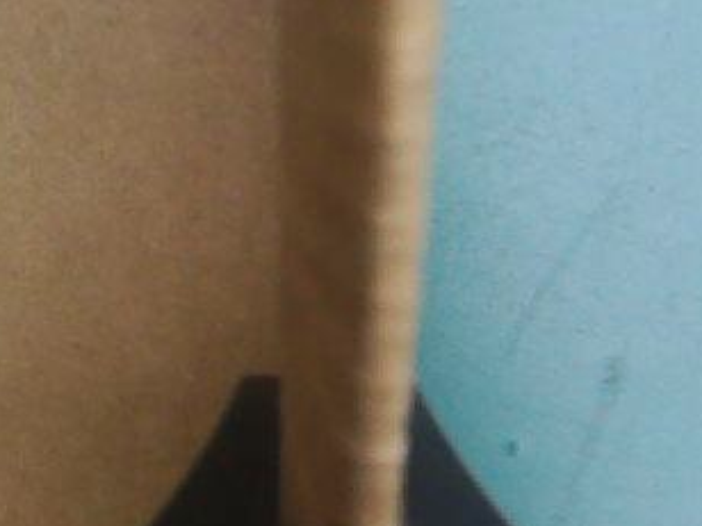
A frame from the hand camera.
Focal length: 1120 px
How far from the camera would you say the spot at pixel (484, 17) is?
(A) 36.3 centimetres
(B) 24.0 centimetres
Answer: (A)
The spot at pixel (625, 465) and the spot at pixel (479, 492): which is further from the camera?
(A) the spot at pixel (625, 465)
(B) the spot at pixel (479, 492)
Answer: (A)
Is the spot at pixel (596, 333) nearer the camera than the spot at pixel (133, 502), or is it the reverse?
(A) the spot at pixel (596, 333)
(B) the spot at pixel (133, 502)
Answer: (B)
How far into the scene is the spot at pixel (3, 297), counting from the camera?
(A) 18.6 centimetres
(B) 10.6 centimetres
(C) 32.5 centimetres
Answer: (A)
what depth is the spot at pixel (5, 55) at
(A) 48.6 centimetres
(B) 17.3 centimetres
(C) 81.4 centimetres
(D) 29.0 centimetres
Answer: (B)
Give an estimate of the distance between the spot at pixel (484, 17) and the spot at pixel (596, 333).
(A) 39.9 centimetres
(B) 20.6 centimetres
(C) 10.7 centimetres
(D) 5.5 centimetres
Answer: (C)
